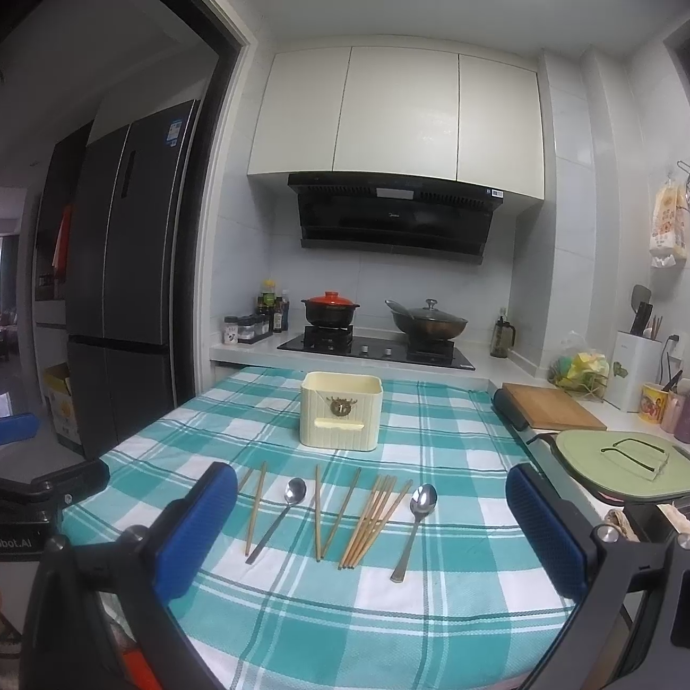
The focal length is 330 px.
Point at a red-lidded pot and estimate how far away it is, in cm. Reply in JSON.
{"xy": [329, 310], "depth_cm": 126.5}
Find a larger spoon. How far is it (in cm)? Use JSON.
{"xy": [294, 492], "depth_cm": 45.3}
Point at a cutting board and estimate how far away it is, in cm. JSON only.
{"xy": [548, 408], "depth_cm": 71.7}
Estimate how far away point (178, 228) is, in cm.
94.1
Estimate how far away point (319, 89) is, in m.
1.00
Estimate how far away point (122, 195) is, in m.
0.94
